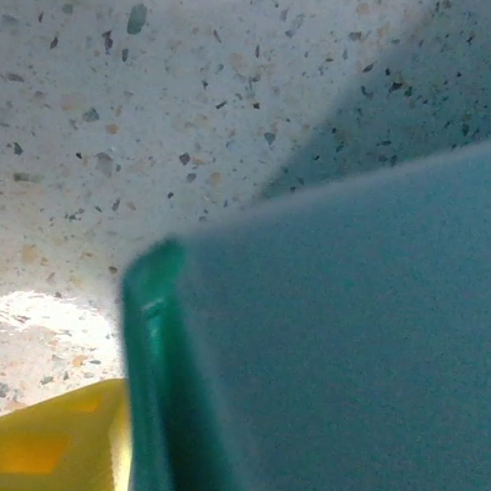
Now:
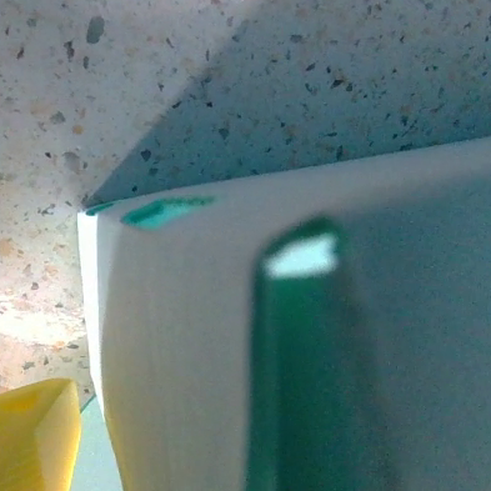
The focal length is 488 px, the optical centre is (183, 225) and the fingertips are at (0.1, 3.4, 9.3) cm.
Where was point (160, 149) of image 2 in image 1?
[200, 153]
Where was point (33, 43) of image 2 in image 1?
[68, 31]
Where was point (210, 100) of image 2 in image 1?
[257, 101]
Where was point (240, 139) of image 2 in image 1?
[287, 144]
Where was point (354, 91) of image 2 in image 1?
[413, 96]
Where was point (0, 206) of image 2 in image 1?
[25, 210]
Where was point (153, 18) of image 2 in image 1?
[200, 7]
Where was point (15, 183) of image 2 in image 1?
[42, 185]
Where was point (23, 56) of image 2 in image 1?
[56, 46]
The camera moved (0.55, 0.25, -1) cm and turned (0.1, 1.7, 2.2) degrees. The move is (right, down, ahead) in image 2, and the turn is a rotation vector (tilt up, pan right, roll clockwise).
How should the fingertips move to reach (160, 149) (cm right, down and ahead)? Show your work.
In image 1: (200, 153)
Lens distortion: small
Without the rotation = (200, 153) rotated by (-0.1, -1.7, -2.2) degrees = (183, 154)
Parallax in x = 183 - 160 = 23 px
Pixels from centre = 183 - 183 = 0 px
Depth = (focal length · move right - pixels from centre · move ahead) / parallax = (488 · 0.55 - 0 · (-1)) / 23 = (268.4 - 0) / 23 = 268.4 / 23 = 11.7 cm
Right of the camera = (x - centre x) · depth / focal length = (160 - 183) · 11.7 / 488 = -0.6 cm
Down from the camera = (y - centre y) · depth / focal length = (149 - 225) · 11.7 / 488 = -1.8 cm
Offset = (right, down, depth) - fingertips = (-0.6, -1.8, 11.7) - (0.1, 3.4, 9.3) = (-0.7, -5.2, 2.4) cm
Between the fingers? no
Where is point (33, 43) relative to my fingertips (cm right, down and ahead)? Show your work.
In image 1: (68, 31)
Lens distortion: small, but the point shifts too little to triangulate reliably
Depth ≈ 9.8 cm
Right of the camera = (x - centre x) · depth / focal length = (33 - 183) · 9.8 / 488 = -3.0 cm
Down from the camera = (y - centre y) · depth / focal length = (43 - 225) · 9.8 / 488 = -3.7 cm
Offset = (right, down, depth) - fingertips = (-3.0, -3.7, 9.8) - (0.1, 3.4, 9.3) = (-3.1, -7.1, 0.5) cm
Between the fingers? no
